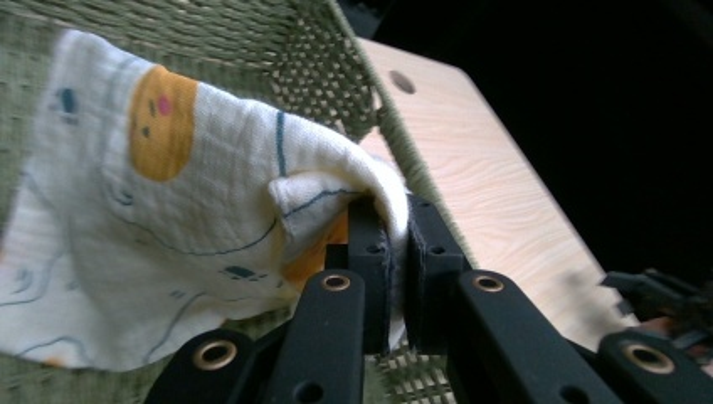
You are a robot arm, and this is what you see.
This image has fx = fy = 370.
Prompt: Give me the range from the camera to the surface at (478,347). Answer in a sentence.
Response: The surface at (478,347) sits 6.4 cm from the camera.

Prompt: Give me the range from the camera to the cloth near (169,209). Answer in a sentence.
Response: The cloth near (169,209) sits 13.8 cm from the camera.

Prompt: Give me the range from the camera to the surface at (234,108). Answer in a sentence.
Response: The surface at (234,108) sits 10.9 cm from the camera.

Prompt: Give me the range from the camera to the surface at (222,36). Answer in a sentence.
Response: The surface at (222,36) sits 31.8 cm from the camera.

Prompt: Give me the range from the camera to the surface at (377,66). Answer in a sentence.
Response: The surface at (377,66) sits 55.4 cm from the camera.

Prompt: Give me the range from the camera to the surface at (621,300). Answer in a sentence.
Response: The surface at (621,300) sits 59.2 cm from the camera.

